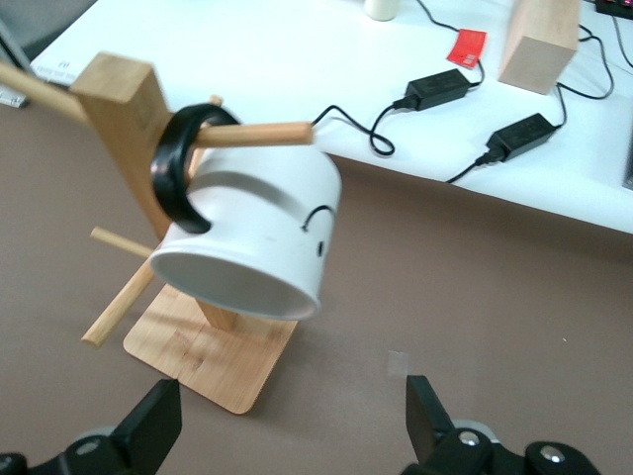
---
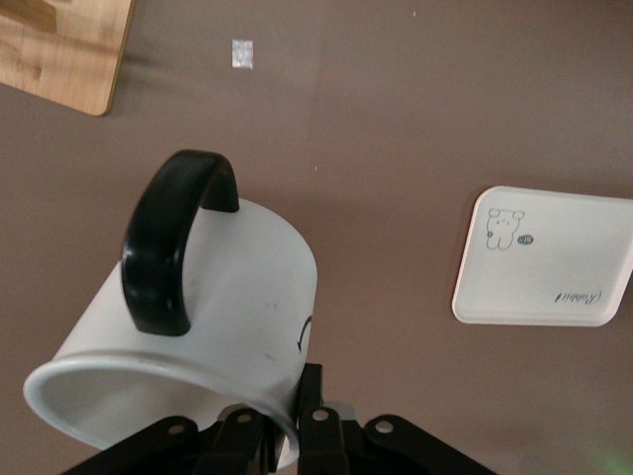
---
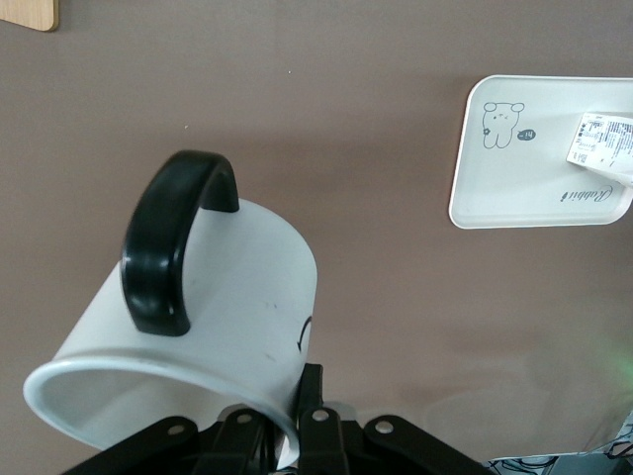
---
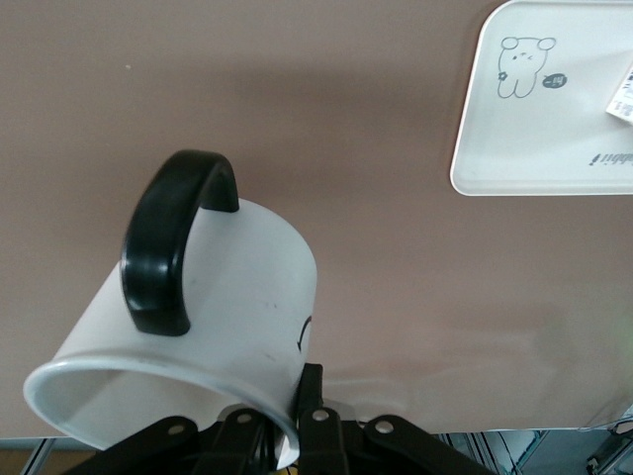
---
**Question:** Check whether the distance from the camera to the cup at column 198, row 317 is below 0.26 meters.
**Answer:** Yes.

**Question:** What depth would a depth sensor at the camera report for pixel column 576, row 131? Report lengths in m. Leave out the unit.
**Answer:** 0.463

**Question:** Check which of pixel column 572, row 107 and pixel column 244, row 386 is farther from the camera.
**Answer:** pixel column 572, row 107

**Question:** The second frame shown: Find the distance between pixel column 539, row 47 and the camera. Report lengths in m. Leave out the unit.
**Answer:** 0.502

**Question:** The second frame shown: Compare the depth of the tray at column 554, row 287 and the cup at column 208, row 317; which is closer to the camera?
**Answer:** cup

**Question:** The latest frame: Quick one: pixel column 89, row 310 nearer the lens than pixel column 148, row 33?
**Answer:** Yes.

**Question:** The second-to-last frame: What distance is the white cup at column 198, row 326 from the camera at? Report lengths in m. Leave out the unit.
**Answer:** 0.118

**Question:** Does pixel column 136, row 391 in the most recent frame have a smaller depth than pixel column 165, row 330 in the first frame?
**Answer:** Yes.

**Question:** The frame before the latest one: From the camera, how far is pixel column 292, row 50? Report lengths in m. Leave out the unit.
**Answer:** 0.459

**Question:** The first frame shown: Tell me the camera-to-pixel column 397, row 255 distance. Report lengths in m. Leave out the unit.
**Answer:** 0.509

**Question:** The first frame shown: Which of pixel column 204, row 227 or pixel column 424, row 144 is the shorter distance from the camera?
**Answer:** pixel column 204, row 227

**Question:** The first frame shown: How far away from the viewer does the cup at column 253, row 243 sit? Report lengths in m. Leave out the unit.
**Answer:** 0.178

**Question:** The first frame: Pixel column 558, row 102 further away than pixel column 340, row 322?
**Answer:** Yes.

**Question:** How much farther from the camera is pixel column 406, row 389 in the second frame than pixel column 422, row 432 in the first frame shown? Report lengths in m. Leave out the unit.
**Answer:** 0.514

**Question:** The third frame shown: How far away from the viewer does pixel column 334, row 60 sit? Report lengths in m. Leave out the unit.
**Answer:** 0.469

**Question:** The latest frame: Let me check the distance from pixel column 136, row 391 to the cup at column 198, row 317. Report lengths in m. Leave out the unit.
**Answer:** 0.080

